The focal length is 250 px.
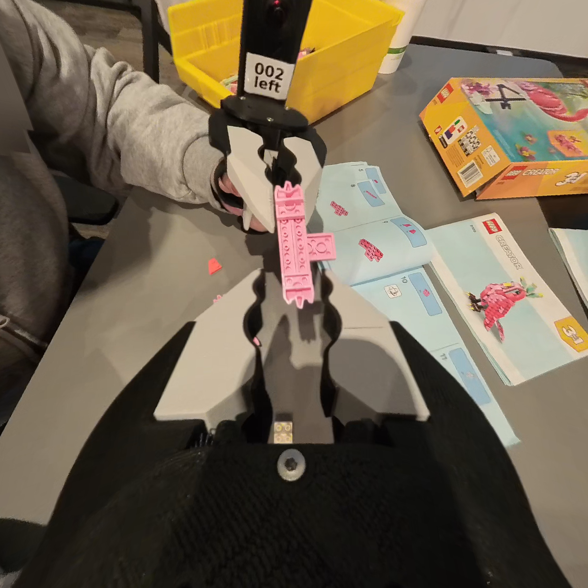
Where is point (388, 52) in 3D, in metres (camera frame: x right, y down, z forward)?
(0.178, -0.452, 0.463)

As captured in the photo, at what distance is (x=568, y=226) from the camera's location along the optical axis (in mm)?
348

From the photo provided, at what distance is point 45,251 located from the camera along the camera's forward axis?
259mm

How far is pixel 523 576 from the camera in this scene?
0.038 metres

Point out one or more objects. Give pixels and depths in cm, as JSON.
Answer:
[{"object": "yellow bin", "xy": [334, 47], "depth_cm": 32.4}, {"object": "open instruction booklet", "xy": [382, 242], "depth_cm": 27.7}, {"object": "pale cup", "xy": [397, 47], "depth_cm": 45.6}, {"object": "pink lego assembly", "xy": [294, 248], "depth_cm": 13.2}, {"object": "grey sleeve", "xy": [127, 111], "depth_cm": 28.4}, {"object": "closed booklet", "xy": [509, 302], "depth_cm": 28.8}]

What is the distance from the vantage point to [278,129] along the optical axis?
0.201 metres

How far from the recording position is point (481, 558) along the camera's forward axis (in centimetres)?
3.9

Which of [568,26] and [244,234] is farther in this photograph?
[568,26]

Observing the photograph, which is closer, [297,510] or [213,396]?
[297,510]

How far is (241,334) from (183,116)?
305mm

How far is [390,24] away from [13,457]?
675 millimetres

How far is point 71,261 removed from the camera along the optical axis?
384 mm

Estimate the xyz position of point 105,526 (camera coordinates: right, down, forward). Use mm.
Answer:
(-32, 40, 42)

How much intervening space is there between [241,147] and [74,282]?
339 mm

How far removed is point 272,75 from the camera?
20.4 cm

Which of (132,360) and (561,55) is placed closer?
(132,360)

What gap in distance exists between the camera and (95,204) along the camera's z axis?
1.436ft

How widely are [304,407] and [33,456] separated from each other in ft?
0.746
